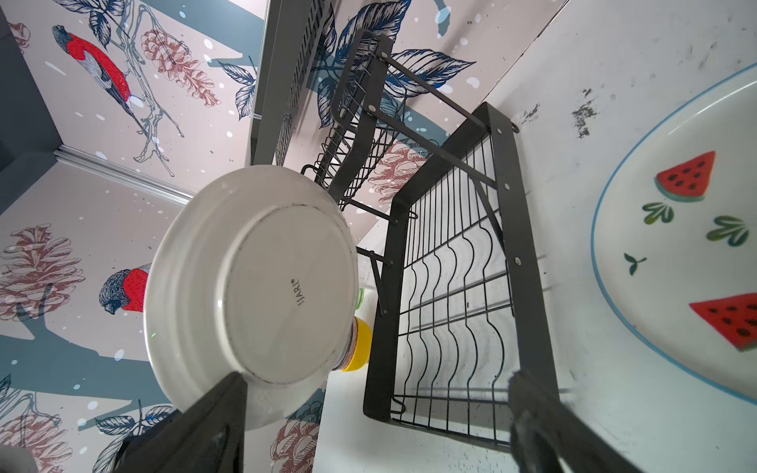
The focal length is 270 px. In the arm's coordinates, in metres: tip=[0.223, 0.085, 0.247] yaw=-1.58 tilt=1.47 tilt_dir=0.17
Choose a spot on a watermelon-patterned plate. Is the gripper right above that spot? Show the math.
Watermelon-patterned plate: at (674, 245)
Going straight down, the gripper lands at: (700, 467)
Error right in the picture ≈ 0.081 m (measured parallel to the ground, though from here the point appears left of the landing spot)
Error up in the picture ≈ 0.106 m
Picture right, in the arm's axes = (cos(yaw), sin(yaw)) = (cos(-1.58), sin(-1.58)) = (-0.009, -1.000)
Picture up, in the arm's axes = (-sin(yaw), cos(yaw)) = (1.000, -0.009)
Move = error right · picture right + error up · picture up = 0.081 · (-0.009, -1.000) + 0.106 · (1.000, -0.009) = (0.105, -0.082) m
New position = tip + move = (0.223, 0.085) + (0.105, -0.082) = (0.328, 0.003) m
Distance to move = √(0.105² + (-0.082)²) = 0.133 m
Lined up (within 0.02 m)? 0.133 ≥ 0.02, so no
